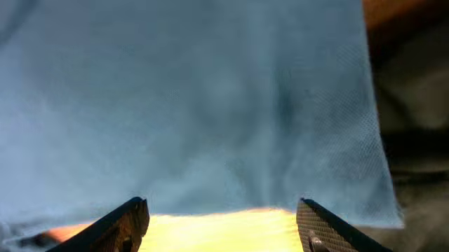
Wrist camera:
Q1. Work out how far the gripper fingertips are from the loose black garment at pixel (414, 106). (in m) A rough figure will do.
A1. 0.10 m

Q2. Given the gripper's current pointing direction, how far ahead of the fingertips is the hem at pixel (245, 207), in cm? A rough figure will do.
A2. 7 cm

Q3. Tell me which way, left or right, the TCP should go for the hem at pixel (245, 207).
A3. right

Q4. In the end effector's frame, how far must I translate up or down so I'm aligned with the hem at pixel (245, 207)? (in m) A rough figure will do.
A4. down: 0.07 m

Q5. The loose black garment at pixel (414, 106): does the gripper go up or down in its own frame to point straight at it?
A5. up

